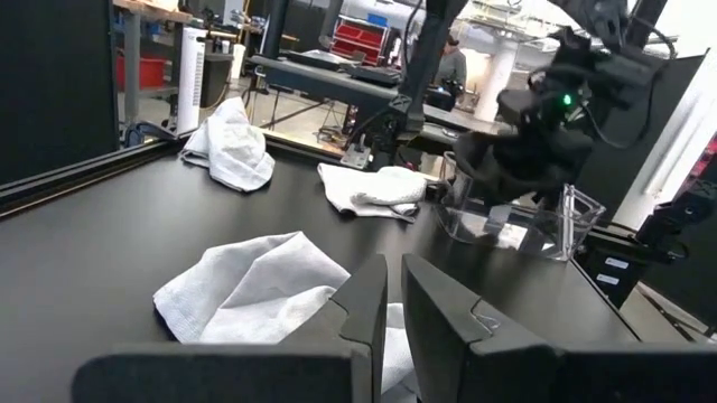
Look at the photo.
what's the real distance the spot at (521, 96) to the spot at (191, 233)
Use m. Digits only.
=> 0.506
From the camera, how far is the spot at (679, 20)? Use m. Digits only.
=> 3.170
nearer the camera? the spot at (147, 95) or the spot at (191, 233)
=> spot at (191, 233)
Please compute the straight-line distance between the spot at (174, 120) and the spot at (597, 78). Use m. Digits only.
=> 3.423
